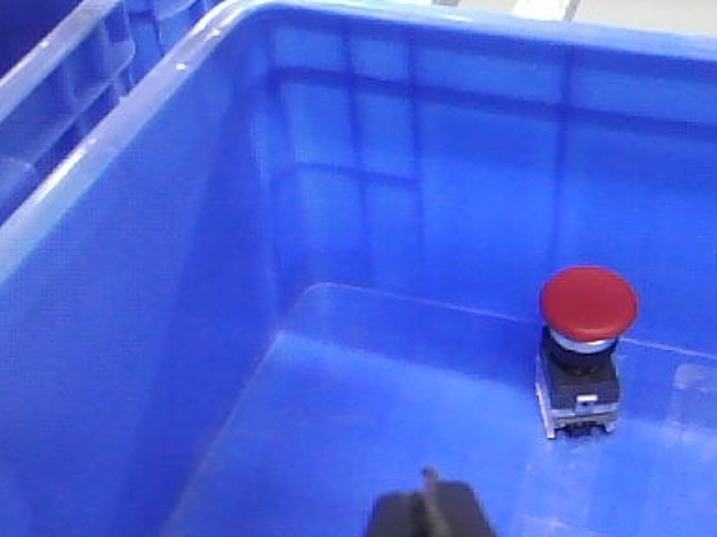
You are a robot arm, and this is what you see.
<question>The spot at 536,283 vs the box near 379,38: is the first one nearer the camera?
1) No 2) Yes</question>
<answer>1)</answer>
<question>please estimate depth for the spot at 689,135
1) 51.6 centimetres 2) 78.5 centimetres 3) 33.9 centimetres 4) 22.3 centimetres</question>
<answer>3)</answer>
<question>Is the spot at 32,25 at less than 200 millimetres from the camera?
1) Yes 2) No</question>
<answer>2)</answer>
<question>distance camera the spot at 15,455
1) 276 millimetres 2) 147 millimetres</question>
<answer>1)</answer>
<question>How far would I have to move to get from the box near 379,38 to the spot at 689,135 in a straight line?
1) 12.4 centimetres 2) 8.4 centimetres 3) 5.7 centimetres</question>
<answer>1)</answer>
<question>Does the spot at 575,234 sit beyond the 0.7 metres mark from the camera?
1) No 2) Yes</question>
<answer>1)</answer>
